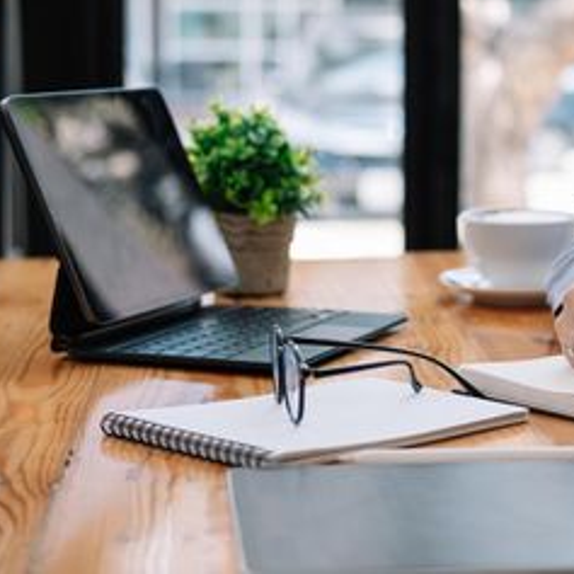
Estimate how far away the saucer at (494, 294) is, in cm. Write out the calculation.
Edge pixels: (441, 274), (542, 304)
Physical size ≈ 10.2 cm
Apparent size = √((542 - 441)² + (304 - 274)²) = 105 px
Focal length ≈ 1580 px
Distance from the camera = focal length · physical size / apparent size = 1580 · 10.2 / 105 = 153.5 cm
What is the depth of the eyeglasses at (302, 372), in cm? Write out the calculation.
Edge pixels: (274, 401), (461, 374)
Physical size ≈ 12.2 cm
Apparent size = √((461 - 274)² + (401 - 374)²) = 189 px
Distance from the camera = focal length · physical size / apparent size = 1580 · 12.2 / 189 = 102.0 cm
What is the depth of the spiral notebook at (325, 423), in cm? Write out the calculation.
Edge pixels: (102, 431), (526, 412)
Physical size ≈ 26.6 cm
Apparent size = √((526 - 102)² + (431 - 412)²) = 424 px
Distance from the camera = focal length · physical size / apparent size = 1580 · 26.6 / 424 = 99.1 cm
